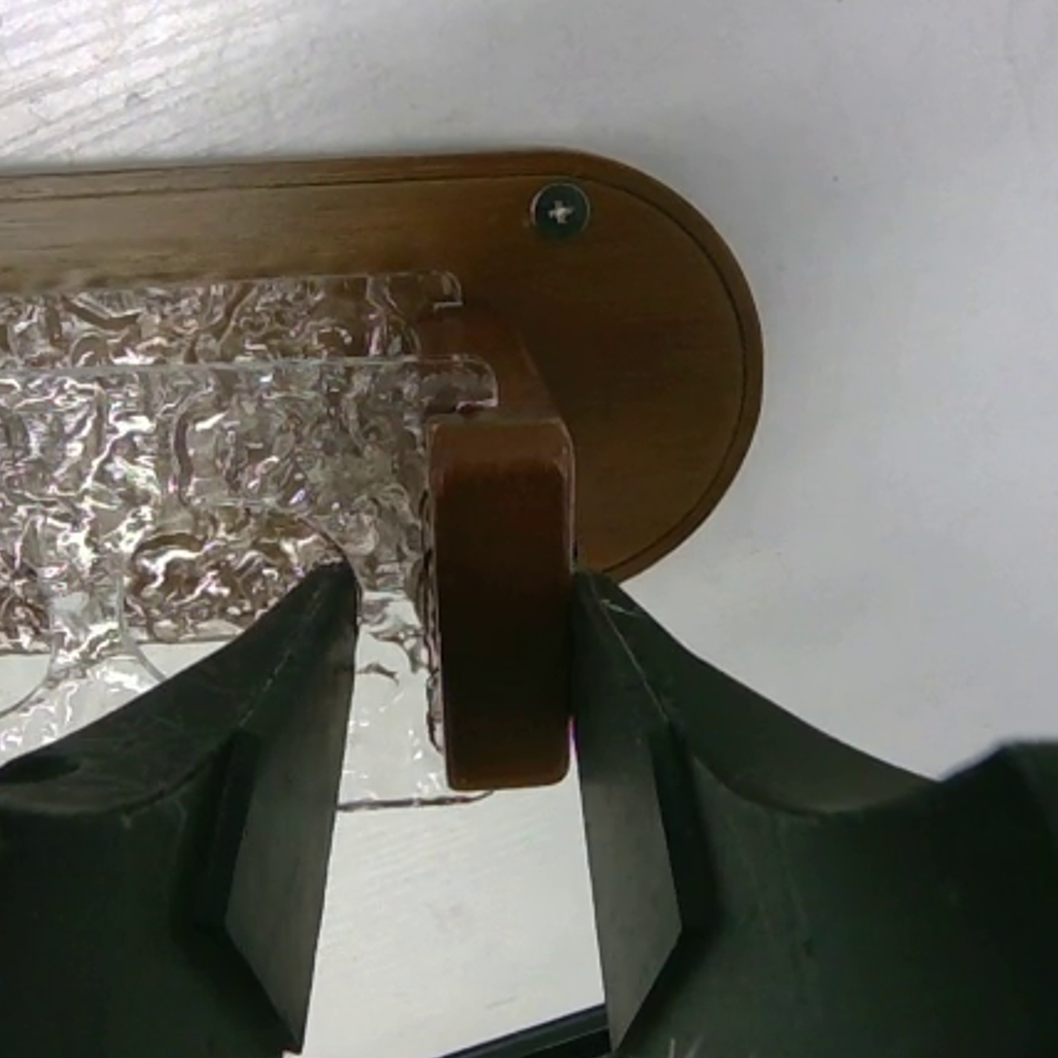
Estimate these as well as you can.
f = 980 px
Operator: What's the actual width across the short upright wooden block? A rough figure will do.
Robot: 20 mm
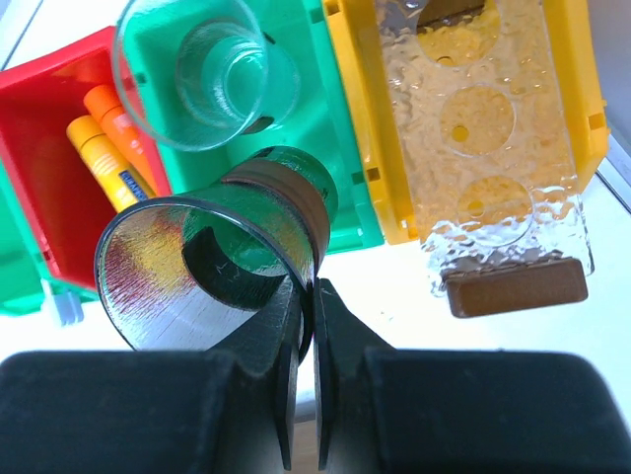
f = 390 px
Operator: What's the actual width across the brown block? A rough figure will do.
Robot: 20 mm
